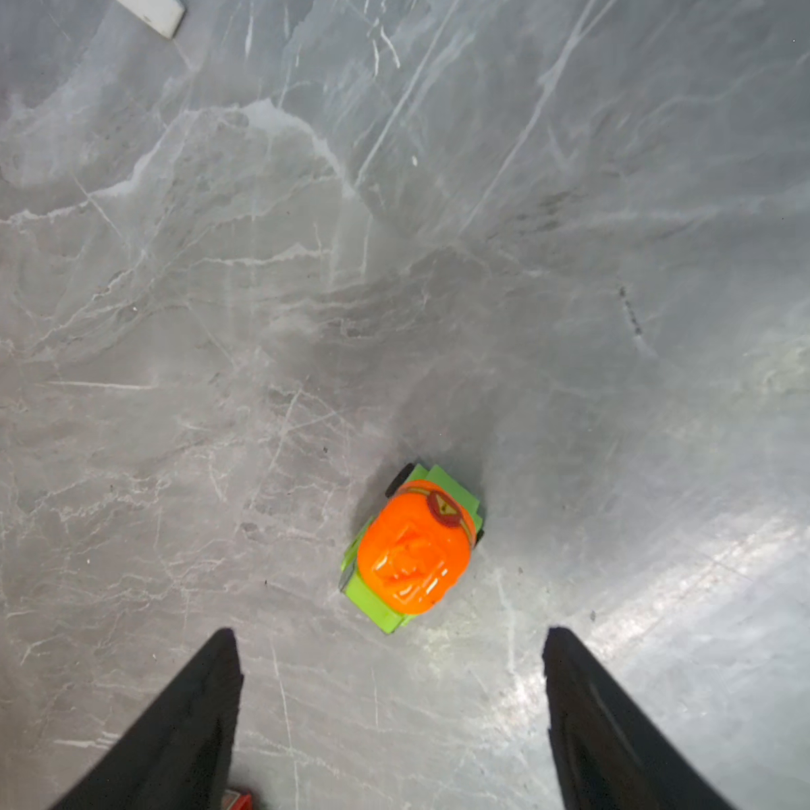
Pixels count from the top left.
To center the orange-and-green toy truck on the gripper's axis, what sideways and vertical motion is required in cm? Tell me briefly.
Just 0.3 cm to the right and 0.1 cm up.

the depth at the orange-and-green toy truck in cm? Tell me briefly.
The depth is 11.8 cm.

